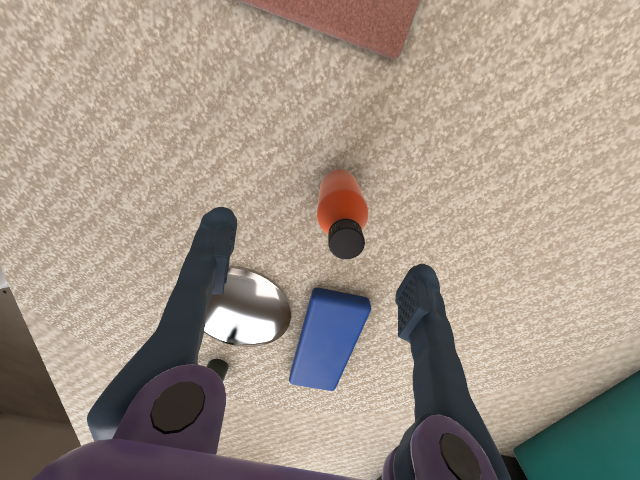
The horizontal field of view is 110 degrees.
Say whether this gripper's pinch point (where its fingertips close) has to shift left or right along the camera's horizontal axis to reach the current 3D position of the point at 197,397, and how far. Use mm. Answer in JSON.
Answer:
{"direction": "left", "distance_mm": 27}

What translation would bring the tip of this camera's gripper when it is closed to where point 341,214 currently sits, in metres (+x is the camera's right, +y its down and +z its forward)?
(0.014, -0.028, 0.031)

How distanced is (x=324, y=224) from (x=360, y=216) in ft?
0.095

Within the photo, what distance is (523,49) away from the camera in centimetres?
20.6

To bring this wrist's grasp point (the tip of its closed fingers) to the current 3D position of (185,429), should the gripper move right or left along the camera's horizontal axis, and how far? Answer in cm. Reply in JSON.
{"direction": "left", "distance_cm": 2.7}

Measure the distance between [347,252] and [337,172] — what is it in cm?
12.3

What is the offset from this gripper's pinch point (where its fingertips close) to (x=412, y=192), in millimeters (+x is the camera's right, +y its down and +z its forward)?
(109, -66, 135)

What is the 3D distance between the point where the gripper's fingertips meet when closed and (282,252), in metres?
0.189

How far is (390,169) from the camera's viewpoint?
0.849 feet

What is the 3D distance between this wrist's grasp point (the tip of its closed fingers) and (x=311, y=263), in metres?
0.189

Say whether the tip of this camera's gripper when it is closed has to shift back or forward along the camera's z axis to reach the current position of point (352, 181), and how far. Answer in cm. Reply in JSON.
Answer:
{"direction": "forward", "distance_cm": 8.2}

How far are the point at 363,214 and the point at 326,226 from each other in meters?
0.031

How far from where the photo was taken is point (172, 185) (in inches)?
10.89

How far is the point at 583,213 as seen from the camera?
275mm

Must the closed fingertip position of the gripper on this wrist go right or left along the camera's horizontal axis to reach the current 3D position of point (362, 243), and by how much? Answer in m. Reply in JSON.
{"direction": "right", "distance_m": 0.026}

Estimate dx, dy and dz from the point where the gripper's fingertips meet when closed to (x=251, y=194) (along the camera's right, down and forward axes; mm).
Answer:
(-86, -66, 143)

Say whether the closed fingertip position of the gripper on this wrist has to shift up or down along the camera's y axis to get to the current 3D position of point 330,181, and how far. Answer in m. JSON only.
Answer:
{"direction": "up", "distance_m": 0.066}

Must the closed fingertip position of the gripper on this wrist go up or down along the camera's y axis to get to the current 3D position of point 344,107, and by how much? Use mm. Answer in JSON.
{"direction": "up", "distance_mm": 145}

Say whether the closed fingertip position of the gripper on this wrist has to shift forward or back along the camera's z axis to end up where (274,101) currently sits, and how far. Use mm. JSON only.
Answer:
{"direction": "forward", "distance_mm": 96}

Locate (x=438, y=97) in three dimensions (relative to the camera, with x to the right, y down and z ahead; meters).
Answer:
(0.118, -0.141, 0.225)
